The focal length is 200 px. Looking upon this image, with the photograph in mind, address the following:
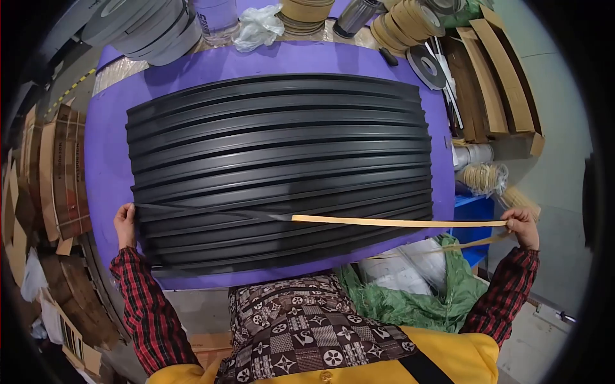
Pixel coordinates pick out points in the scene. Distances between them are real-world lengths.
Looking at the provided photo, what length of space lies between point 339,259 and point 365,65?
533 mm

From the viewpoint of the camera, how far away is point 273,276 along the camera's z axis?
46.8 cm

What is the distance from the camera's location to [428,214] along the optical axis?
509 millimetres

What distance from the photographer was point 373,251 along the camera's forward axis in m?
0.506

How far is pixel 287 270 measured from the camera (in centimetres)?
46.7

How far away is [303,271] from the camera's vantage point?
48.4 cm

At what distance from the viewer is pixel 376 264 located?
3.478 ft

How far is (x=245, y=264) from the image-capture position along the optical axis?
42.2 cm

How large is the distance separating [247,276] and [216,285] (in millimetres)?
86

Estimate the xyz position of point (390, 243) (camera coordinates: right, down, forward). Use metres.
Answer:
(0.264, 0.116, 0.505)

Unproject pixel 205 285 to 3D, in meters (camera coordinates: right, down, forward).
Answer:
(-0.235, 0.213, 0.433)

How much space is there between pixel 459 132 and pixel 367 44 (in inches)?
48.74

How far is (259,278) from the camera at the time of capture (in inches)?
18.06

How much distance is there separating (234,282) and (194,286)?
0.364 feet

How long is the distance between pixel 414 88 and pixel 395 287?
1.016 m

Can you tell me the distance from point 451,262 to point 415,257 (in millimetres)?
257

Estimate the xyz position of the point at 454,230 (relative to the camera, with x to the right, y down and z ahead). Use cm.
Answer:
(101.1, 17.9, 96.5)

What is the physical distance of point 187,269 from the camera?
1.320ft
